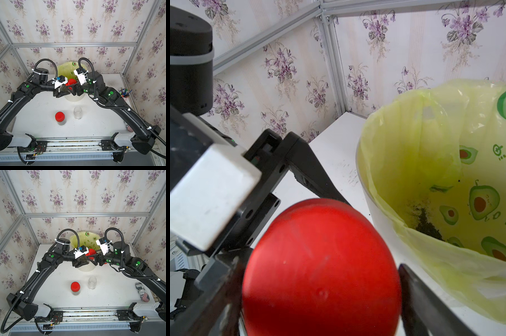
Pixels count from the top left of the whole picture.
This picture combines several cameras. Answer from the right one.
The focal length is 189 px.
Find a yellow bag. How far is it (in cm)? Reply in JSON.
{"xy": [482, 131], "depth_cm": 30.2}
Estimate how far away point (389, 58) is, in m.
0.598
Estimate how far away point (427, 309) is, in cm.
6.7
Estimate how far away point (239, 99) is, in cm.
62.6
